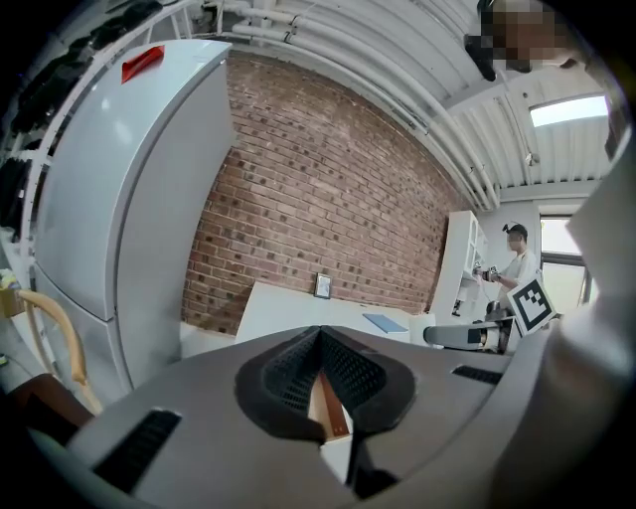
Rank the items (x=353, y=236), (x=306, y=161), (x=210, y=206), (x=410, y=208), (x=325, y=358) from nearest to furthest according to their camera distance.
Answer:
1. (x=325, y=358)
2. (x=210, y=206)
3. (x=306, y=161)
4. (x=353, y=236)
5. (x=410, y=208)

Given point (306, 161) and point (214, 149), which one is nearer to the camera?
point (214, 149)

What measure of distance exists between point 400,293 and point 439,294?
0.539m

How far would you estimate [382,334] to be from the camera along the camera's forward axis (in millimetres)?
572

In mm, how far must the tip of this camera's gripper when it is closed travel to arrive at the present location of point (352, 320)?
634

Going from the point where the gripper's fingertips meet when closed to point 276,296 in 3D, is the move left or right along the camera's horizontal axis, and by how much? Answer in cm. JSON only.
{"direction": "left", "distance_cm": 20.7}

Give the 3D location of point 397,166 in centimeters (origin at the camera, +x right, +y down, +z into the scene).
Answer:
(71.6, -79.2, 114.2)

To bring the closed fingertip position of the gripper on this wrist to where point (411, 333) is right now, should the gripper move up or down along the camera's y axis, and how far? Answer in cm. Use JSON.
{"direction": "down", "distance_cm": 6.9}

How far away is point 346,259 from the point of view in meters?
1.027

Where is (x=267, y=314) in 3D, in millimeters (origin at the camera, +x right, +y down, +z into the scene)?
(-175, 209, 491)

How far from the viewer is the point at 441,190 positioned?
4.625ft

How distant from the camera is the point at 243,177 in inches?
30.16

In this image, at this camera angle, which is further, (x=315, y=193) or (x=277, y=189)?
(x=315, y=193)

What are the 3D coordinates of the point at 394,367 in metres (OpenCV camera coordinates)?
(0.033, 0.049, 0.053)

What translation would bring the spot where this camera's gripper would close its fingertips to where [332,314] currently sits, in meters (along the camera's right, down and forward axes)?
(0.061, 0.230, 0.574)

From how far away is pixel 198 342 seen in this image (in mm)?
710

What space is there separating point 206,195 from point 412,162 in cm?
172.8

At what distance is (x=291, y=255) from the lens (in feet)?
2.949

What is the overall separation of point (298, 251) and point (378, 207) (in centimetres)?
70.0

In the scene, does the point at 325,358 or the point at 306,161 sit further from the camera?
the point at 306,161

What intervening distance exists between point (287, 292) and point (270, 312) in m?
0.318

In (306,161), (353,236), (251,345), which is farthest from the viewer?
(353,236)

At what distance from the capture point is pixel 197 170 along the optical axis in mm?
465

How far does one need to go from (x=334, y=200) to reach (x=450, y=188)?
5.861 feet

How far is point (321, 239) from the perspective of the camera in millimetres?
955

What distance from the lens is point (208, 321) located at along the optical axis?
0.750 metres

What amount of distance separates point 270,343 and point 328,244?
907 mm
